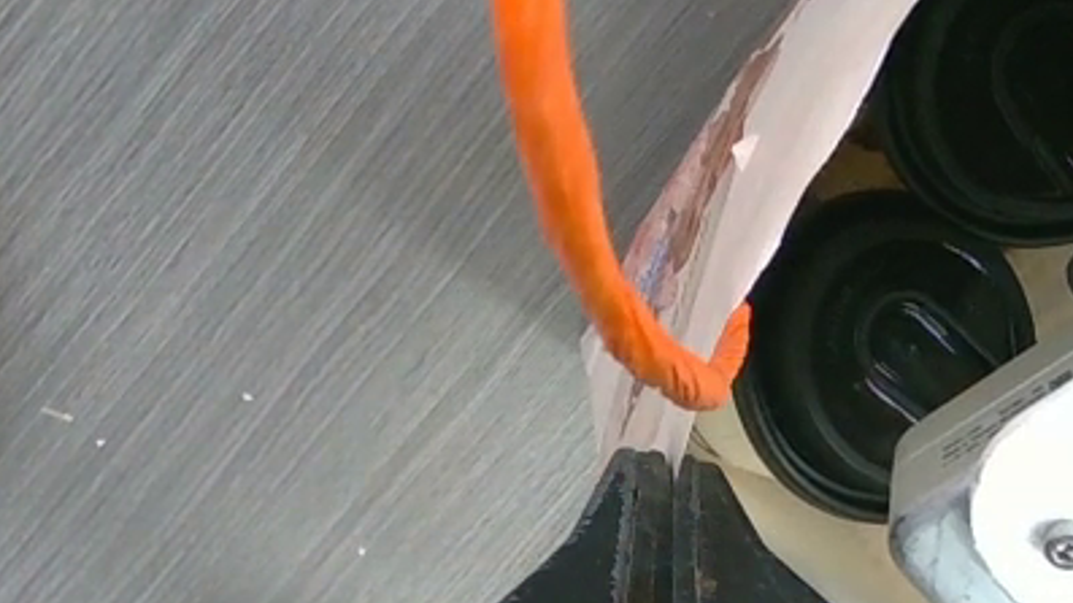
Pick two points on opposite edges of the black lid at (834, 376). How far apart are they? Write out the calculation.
Physical span ≈ 7.7 cm
Edges: (765, 460), (958, 227)
Apparent span = √((958 - 765)² + (460 - 227)²) = 303 px
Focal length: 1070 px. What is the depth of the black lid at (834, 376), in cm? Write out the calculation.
Distance from the camera = focal length · physical span / apparent span = 1070 · 7.7 / 303 = 27.2 cm
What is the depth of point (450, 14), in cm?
36.8
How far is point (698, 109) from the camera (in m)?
0.387
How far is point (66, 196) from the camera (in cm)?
36.5
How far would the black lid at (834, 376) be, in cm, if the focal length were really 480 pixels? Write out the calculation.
Distance from the camera = focal length · physical span / apparent span = 480 · 7.7 / 303 = 12.2 cm
